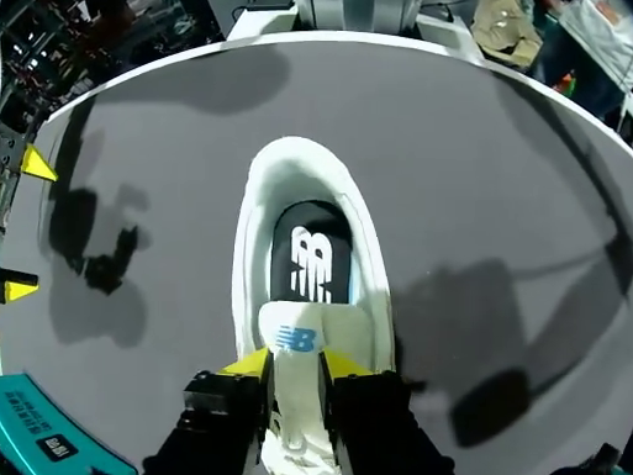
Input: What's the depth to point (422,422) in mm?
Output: roughly 179 mm
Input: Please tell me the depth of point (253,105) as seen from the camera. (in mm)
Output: roughly 270 mm
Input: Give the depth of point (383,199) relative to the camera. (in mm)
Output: roughly 230 mm
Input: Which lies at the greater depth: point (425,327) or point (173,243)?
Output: point (173,243)
